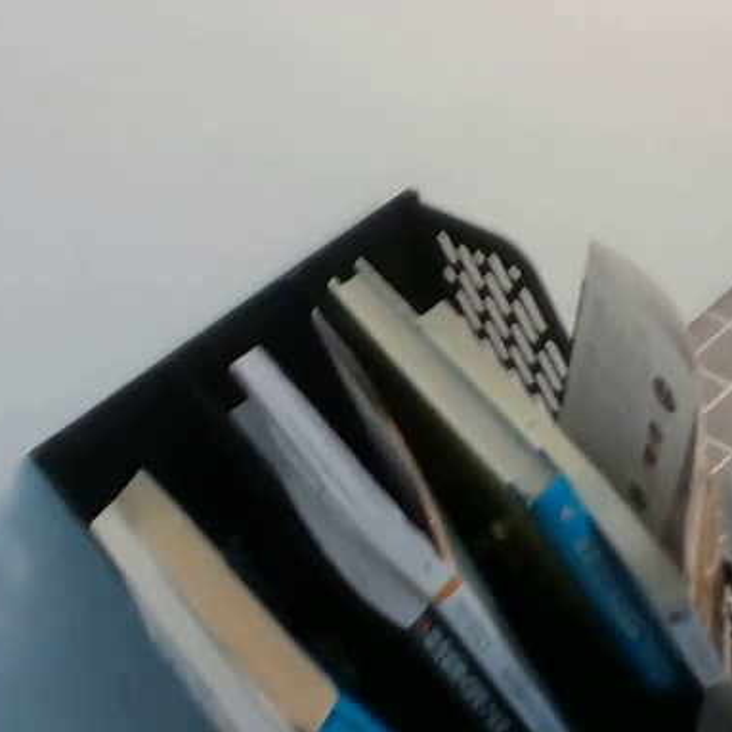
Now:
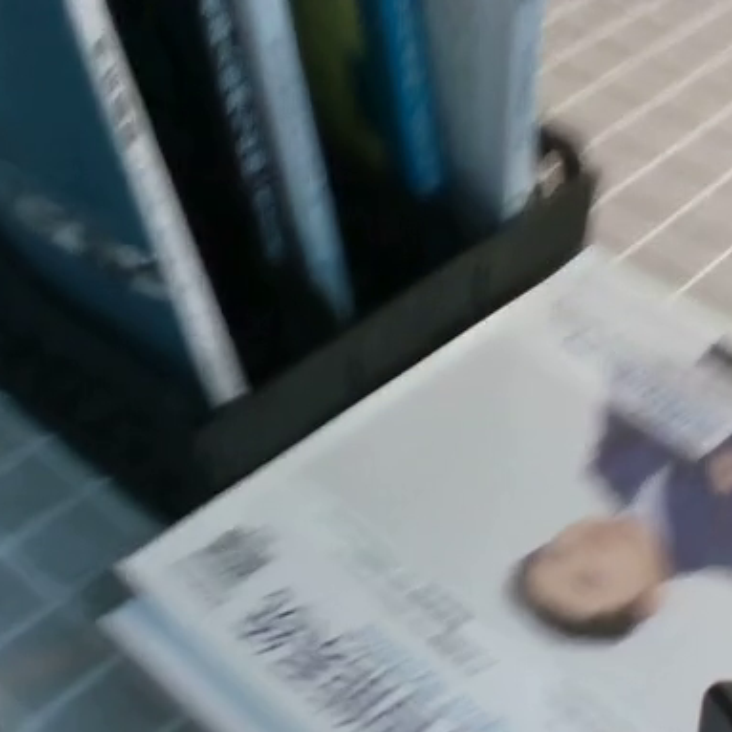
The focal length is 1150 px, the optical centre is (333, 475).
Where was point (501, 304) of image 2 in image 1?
out of view
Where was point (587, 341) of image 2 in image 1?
out of view
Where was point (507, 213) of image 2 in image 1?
out of view
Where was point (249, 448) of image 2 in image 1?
out of view
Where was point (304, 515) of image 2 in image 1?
out of view
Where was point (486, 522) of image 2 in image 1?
out of view
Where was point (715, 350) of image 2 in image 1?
out of view
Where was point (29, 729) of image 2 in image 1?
out of view
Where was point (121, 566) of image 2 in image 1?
out of view
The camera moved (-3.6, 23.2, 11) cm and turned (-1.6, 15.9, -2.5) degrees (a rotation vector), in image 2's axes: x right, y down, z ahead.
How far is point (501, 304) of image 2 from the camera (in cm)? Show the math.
Match in image 1: out of view, so can't triangulate
Depth by eye ≈ 52.8 cm
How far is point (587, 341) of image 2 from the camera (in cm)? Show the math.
Match in image 1: out of view, so can't triangulate
Depth by eye ≈ 52.6 cm
